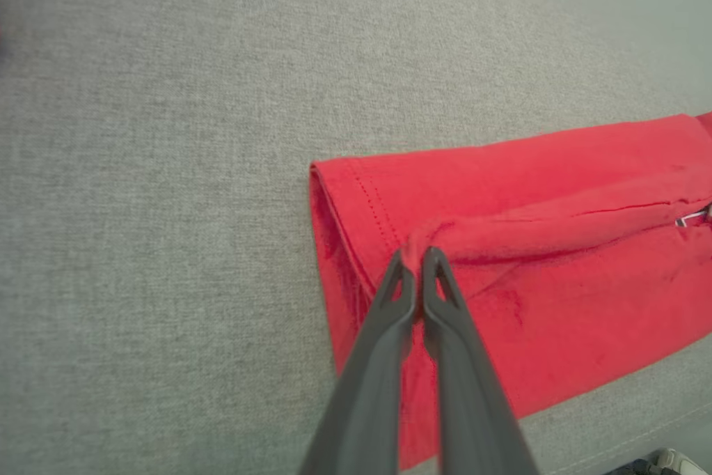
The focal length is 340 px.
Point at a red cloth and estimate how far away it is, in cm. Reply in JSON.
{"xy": [598, 284], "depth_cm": 18.1}
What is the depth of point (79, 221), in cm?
11.2
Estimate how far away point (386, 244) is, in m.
0.131
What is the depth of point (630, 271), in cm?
19.0
